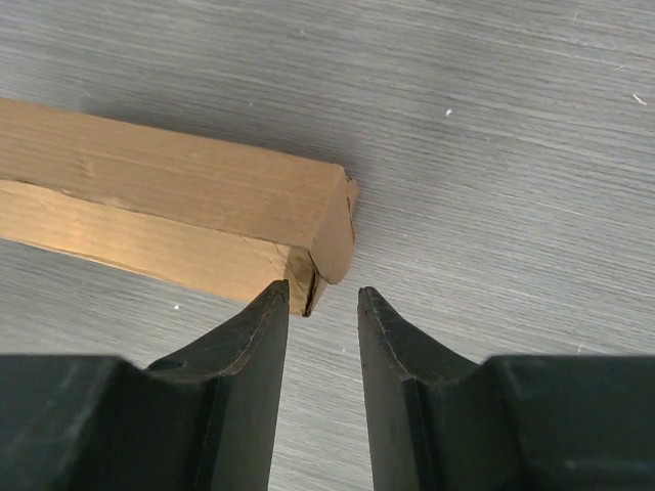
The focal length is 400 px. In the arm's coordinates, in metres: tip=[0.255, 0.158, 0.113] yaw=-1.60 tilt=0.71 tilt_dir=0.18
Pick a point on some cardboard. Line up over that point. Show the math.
Cardboard: at (223, 219)
Where the gripper would land: (323, 290)
Gap right in the image: about -0.027 m
Gap up in the image: about 0.030 m
Image right, in the arm's axes = (cos(yaw), sin(yaw)) = (cos(-1.60), sin(-1.60)) = (-0.029, -1.000)
Image up, in the arm's axes = (-sin(yaw), cos(yaw)) = (1.000, -0.029)
Move = gap right * image right + gap up * image up = -0.027 * (-0.029, -1.000) + 0.030 * (1.000, -0.029) = (0.031, 0.026) m
Goal = tip + move = (0.255, 0.158) + (0.031, 0.026) = (0.286, 0.184) m
Distance to move = sqrt(0.031^2 + 0.026^2) = 0.040 m
Lined up before moving (within 0.02 m)? 0.040 >= 0.02, so no
